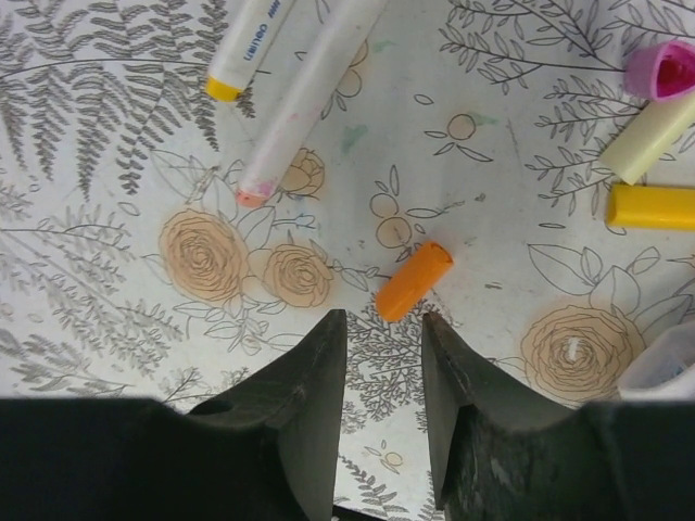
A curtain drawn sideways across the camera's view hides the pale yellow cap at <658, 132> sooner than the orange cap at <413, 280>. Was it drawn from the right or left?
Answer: right
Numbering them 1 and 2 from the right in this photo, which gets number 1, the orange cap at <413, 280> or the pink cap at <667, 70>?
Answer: the pink cap
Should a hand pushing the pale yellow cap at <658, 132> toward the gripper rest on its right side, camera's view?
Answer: yes
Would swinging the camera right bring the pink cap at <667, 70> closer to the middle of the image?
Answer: yes
